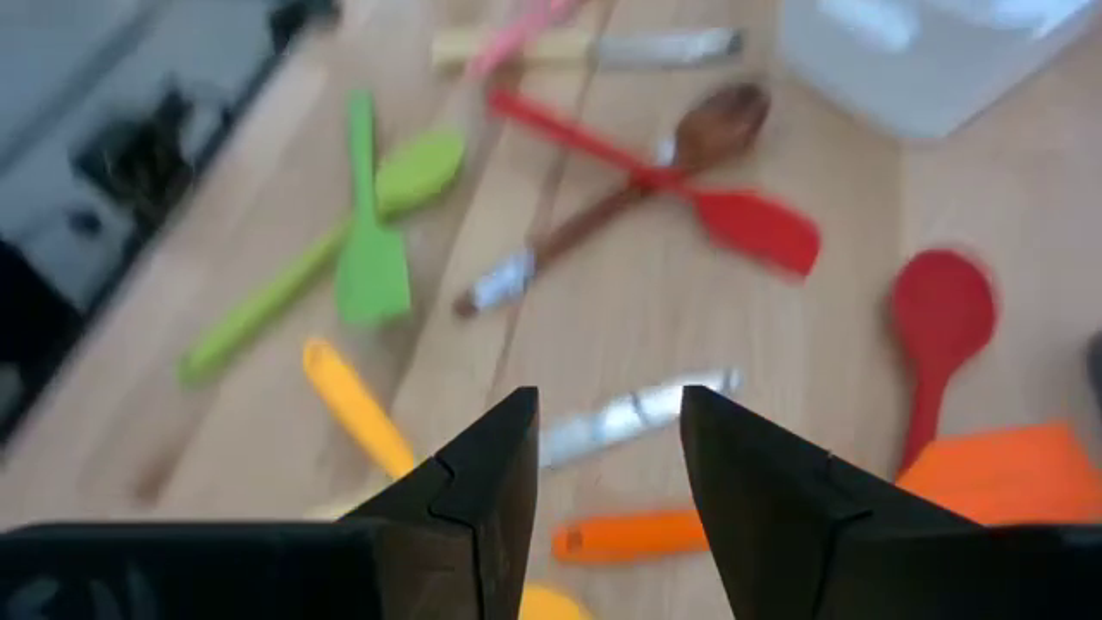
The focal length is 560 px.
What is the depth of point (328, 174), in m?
0.363
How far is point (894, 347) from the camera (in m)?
0.264
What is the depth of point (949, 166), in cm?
31.3
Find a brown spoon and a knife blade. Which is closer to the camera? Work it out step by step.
Brown spoon: at (691, 140), depth ≈ 32.7 cm
Knife blade: at (636, 414), depth ≈ 25.8 cm
Comparison: 25.8 < 32.7
Answer: knife blade
